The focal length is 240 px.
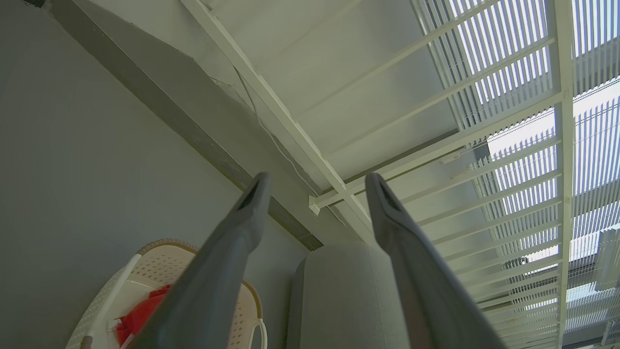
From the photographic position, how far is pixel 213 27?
0.652 meters

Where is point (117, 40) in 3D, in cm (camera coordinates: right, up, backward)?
(-47.5, 31.4, -56.6)

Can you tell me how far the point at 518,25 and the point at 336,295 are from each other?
97.1 centimetres

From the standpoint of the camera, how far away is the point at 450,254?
4.154ft

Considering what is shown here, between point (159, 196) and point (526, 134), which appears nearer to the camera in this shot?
point (159, 196)

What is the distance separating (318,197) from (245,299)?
63.1 centimetres

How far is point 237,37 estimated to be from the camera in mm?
776

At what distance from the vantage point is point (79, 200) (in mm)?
425

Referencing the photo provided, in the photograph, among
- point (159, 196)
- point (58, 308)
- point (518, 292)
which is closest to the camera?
point (58, 308)

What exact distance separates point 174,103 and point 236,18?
33.6 centimetres

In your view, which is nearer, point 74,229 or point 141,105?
point 74,229

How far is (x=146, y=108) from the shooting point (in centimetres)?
64.4

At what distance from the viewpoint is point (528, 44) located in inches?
28.11

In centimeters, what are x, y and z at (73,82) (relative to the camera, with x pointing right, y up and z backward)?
(-52.7, 18.8, -50.3)

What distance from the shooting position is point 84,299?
36.7 cm

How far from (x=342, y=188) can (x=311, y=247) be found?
11.68 inches

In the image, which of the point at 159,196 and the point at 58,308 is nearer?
the point at 58,308

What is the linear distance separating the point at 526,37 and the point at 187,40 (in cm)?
107.8

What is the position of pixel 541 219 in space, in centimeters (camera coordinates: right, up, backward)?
(110.9, -25.6, -107.5)

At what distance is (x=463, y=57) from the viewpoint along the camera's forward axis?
2.521ft

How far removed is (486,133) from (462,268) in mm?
886

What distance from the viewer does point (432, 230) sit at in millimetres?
1199

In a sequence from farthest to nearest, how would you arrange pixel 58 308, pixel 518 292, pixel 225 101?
pixel 518 292, pixel 225 101, pixel 58 308
